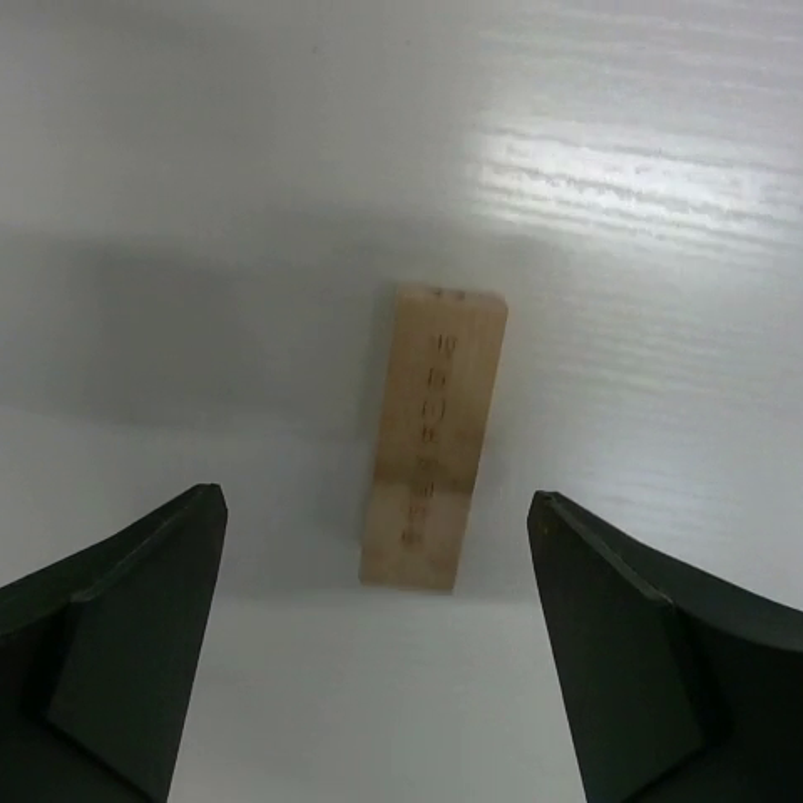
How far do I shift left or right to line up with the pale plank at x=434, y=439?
Right by 15 mm.
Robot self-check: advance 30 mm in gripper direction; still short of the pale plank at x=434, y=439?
No.
